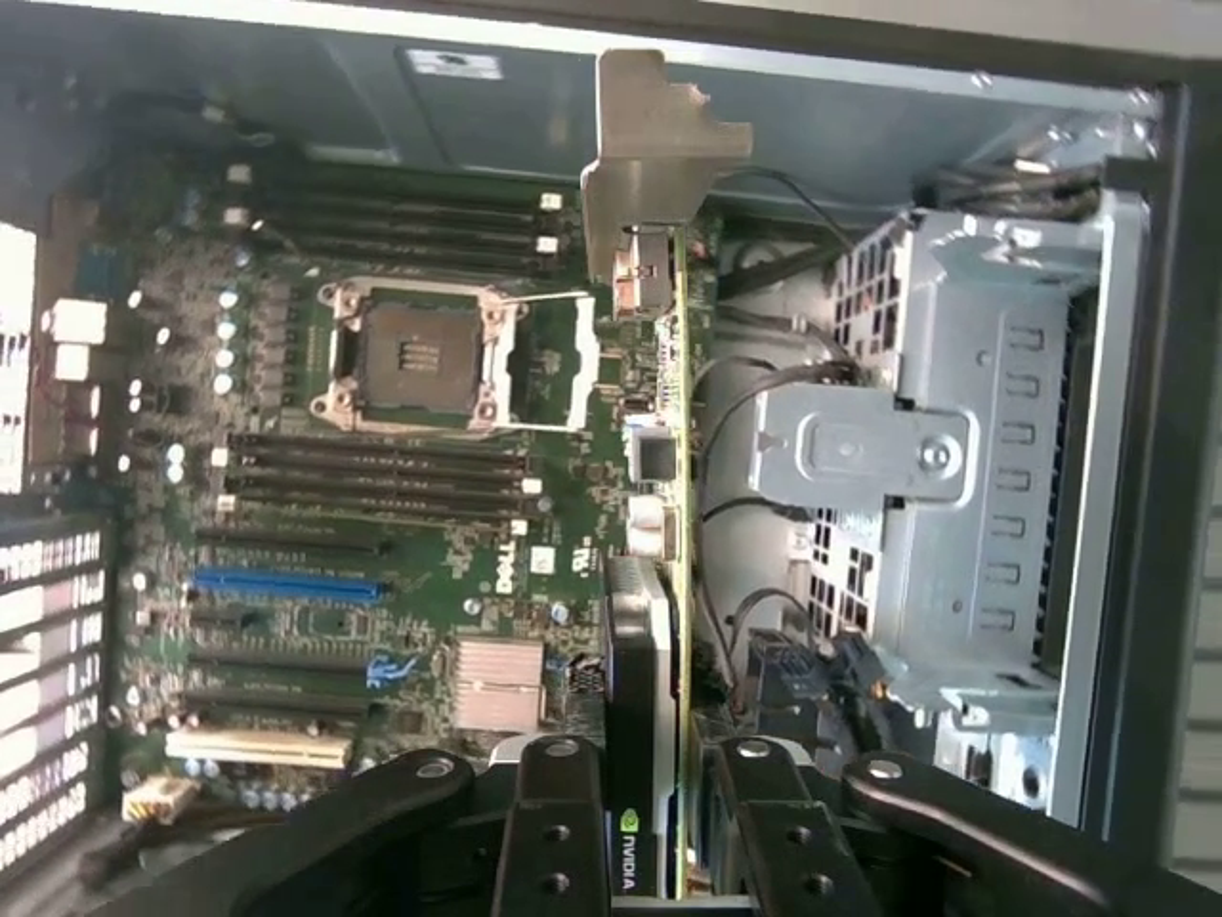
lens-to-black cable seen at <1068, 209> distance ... 262 millimeters
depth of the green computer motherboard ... 370 millimeters
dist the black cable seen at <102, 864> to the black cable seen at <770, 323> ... 390 millimeters
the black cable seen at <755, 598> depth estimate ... 361 millimeters
